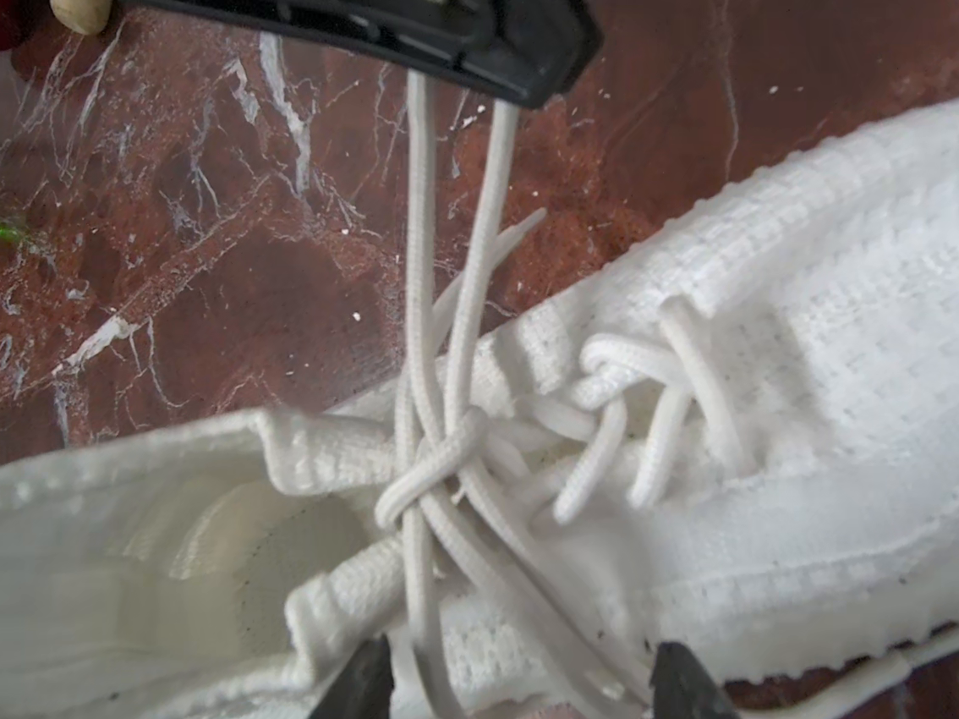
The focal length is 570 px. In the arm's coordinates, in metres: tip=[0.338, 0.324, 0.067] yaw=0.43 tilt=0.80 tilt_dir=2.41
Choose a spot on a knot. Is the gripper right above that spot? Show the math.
Knot: at (426, 479)
Spot straight below the gripper: (519, 660)
Gap right in the image ≈ -0.009 m
Gap up in the image ≈ 0.028 m
Image right, in the arm's axes = (cos(yaw), sin(yaw)) = (cos(0.43), sin(0.43)) = (0.909, 0.417)
Image up, in the arm's axes = (-sin(yaw), cos(yaw)) = (-0.417, 0.909)
Move = gap right · image right + gap up · image up = -0.009 · (0.909, 0.417) + 0.028 · (-0.417, 0.909) = (-0.020, 0.022) m
Goal = tip + move = (0.338, 0.324) + (-0.020, 0.022) = (0.318, 0.346) m
Length of the move = √((-0.020)² + 0.022²) = 0.030 m
Lined up (within 0.02 m)? 0.030 ≥ 0.02, so no
